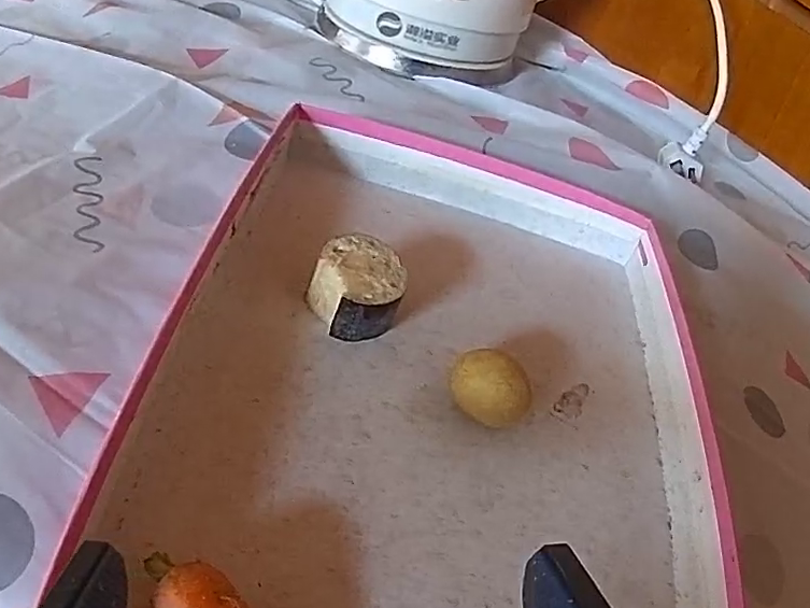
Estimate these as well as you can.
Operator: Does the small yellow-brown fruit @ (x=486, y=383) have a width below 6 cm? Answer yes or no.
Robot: Yes
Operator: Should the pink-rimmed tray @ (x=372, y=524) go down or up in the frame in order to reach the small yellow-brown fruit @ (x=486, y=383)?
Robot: Up
